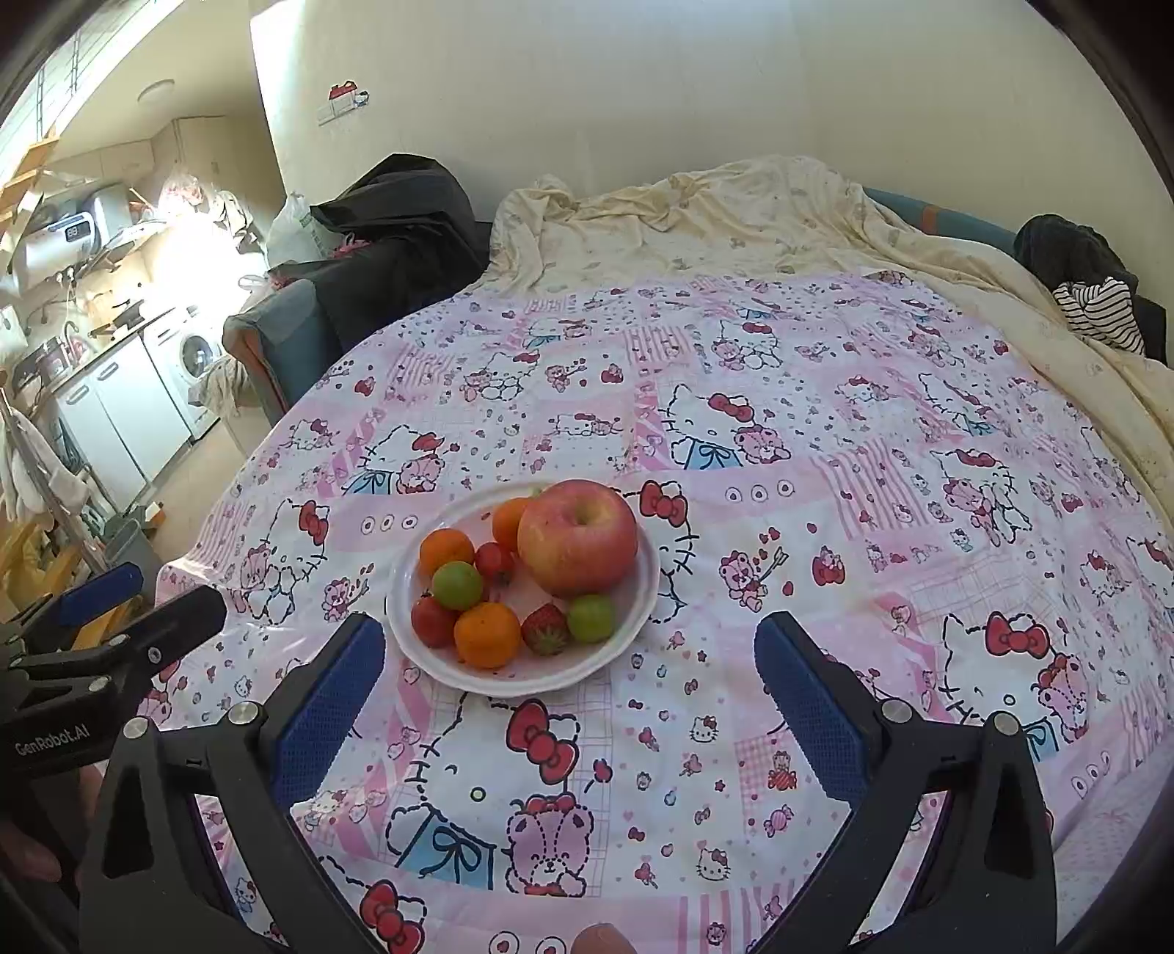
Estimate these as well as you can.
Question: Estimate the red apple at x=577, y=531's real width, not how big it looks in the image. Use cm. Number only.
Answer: 7.8

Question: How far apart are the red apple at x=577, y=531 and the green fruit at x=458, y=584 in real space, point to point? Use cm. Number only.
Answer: 8.4

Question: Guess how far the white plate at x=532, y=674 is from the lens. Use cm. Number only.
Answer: 27.0

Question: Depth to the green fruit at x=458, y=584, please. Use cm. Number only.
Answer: 28.3

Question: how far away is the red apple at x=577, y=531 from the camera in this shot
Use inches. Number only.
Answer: 11.2

